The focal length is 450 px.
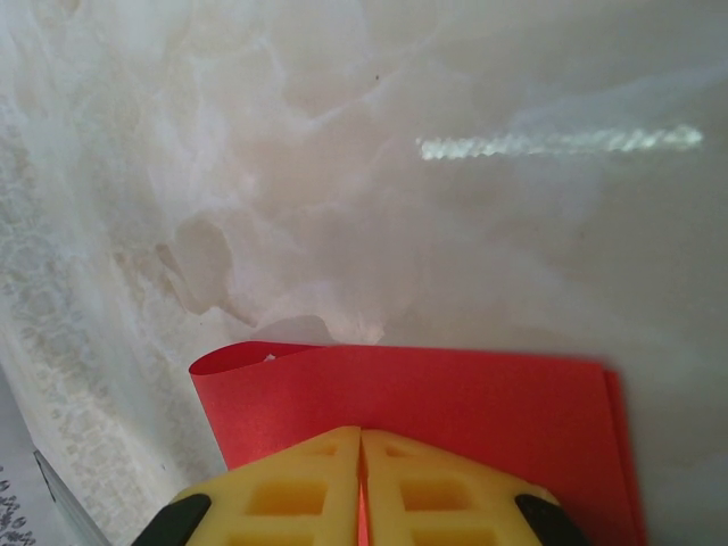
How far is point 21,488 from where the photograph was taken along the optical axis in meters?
0.558

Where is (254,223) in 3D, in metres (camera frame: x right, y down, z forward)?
(-0.023, -0.011, 0.092)

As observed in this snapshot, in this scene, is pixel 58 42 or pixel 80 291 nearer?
pixel 58 42

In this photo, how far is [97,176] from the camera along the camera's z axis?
5.53 inches

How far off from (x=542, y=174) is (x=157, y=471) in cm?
21.5

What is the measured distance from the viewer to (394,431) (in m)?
0.084

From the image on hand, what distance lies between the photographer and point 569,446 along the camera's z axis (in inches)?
2.37

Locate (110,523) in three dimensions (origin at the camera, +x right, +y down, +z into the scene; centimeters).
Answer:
(-19.2, 18.6, 33.5)

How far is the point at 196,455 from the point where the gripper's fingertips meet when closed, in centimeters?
9.6

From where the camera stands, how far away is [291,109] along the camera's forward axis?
0.075 metres

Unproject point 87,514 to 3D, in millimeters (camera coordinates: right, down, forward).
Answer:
(-254, 217, 405)

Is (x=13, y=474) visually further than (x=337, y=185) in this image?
Yes

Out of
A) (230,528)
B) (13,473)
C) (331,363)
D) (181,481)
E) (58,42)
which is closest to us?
(230,528)

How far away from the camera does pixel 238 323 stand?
0.110 meters

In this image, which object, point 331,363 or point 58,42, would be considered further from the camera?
point 58,42

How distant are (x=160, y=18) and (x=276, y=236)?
0.052 m

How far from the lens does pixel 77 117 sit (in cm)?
13.6

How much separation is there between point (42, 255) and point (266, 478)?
0.687 ft

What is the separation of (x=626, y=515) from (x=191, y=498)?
0.194ft

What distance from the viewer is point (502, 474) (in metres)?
0.068

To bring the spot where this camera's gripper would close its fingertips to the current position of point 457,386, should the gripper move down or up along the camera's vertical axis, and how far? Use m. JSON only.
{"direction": "up", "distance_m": 0.018}

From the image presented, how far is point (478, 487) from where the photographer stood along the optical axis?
66 millimetres

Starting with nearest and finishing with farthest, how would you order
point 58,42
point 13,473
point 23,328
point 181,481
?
point 58,42 < point 181,481 < point 23,328 < point 13,473

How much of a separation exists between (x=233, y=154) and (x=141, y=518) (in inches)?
10.12

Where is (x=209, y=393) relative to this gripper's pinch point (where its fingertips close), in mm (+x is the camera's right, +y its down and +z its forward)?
(-40, -6, 19)

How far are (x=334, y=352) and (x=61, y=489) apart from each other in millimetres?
560

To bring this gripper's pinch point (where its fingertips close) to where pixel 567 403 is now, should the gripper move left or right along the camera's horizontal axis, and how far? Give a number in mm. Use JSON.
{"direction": "right", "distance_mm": 26}
